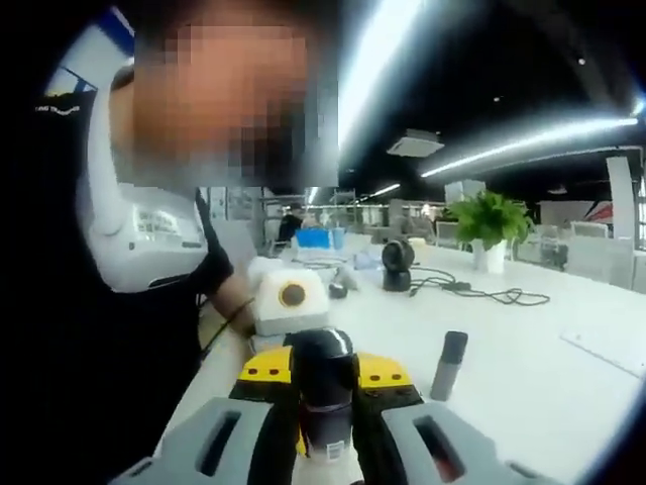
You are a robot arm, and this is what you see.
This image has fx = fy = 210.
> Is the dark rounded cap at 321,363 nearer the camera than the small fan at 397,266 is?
Yes.
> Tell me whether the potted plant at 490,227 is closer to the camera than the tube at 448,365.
No.
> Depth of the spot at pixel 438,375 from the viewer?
176 millimetres.
